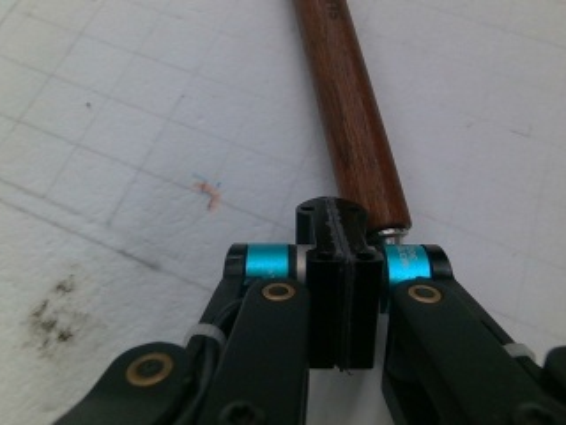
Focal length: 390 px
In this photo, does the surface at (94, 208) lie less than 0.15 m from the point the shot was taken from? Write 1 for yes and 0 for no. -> 1
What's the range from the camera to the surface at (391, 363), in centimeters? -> 7.2 cm
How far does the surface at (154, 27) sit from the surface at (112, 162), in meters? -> 0.055 m
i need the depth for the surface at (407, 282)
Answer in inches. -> 2.9 in
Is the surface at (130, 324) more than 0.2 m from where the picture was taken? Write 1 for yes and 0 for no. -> 0
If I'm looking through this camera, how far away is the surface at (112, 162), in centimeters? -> 12.4 cm
